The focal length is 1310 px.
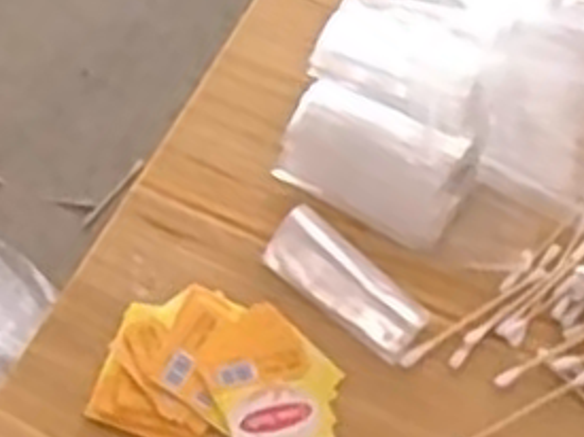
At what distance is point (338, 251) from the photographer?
0.505 metres

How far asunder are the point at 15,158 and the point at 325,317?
64.6 cm

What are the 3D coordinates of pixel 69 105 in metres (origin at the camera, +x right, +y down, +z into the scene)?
(-0.194, -0.099, 1.125)

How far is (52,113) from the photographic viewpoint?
1.118m

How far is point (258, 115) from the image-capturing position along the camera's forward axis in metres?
0.557

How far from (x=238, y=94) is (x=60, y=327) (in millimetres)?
129

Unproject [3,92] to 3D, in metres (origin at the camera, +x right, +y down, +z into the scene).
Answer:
(-0.250, -0.109, 1.112)

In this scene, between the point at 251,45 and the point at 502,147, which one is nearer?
the point at 502,147

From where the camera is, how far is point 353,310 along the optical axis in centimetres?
50.2

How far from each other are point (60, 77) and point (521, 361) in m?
0.711

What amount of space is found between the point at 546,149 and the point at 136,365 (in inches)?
7.24

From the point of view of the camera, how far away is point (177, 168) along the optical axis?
0.539 metres

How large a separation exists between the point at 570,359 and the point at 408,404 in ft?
0.204

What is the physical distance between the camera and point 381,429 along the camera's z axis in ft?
1.611

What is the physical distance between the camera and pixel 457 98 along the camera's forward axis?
522 millimetres

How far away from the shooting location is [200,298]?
0.503 m

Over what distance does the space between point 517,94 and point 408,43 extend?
0.047m

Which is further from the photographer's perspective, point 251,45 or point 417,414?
point 251,45

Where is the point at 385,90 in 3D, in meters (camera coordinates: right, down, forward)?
(0.037, -0.051, 0.525)

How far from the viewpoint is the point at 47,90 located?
3.684 ft
